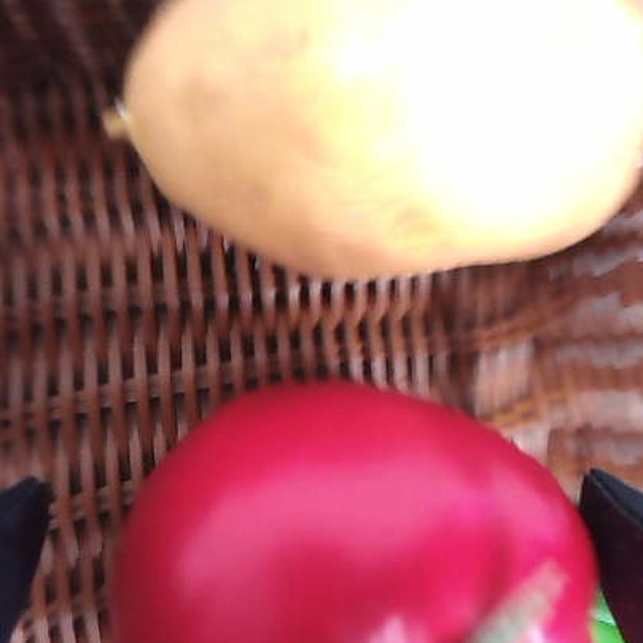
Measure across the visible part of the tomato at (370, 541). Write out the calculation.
True size ≈ 7.2 cm
Edge pixels: (121, 541), (589, 541)
Size in the image = 589 - 121 = 468 px
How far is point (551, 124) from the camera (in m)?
0.12
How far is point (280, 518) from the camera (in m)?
0.10
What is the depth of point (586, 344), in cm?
16.9
